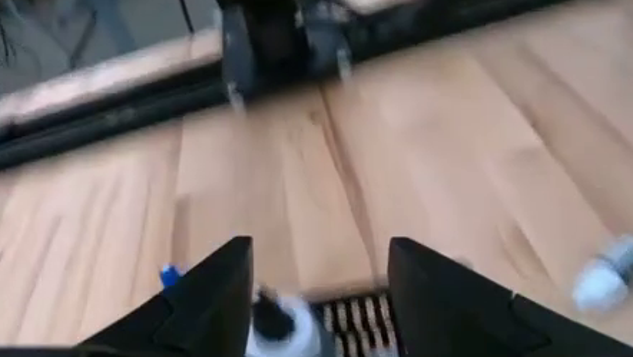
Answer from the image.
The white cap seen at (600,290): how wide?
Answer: The white cap seen at (600,290): about 26 mm.
